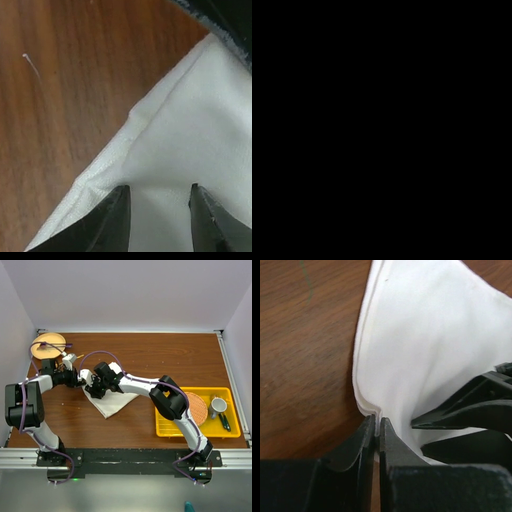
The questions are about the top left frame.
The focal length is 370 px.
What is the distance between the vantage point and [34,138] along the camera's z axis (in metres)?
0.162

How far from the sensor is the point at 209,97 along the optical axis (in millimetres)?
152

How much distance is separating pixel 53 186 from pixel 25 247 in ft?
0.097

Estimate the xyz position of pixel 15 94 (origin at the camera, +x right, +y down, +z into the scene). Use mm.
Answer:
(-47, -13, 163)

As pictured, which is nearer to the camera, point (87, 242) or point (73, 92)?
point (87, 242)

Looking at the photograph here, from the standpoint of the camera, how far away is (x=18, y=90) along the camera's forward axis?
16.3 cm

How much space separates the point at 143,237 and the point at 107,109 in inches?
2.21

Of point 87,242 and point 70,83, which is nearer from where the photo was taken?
point 87,242

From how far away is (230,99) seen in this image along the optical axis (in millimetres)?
150

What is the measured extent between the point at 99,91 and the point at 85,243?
0.082m

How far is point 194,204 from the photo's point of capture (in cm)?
13.2

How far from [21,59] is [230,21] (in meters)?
0.098

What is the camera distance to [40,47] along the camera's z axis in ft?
0.533

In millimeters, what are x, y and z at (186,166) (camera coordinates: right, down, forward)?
(26, 17, 154)

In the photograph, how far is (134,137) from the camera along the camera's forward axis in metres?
0.156

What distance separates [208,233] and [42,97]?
0.097m

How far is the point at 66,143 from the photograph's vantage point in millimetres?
160

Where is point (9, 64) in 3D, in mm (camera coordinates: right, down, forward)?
(-49, -26, 164)

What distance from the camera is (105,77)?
6.24 inches

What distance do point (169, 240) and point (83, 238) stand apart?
7.2 centimetres
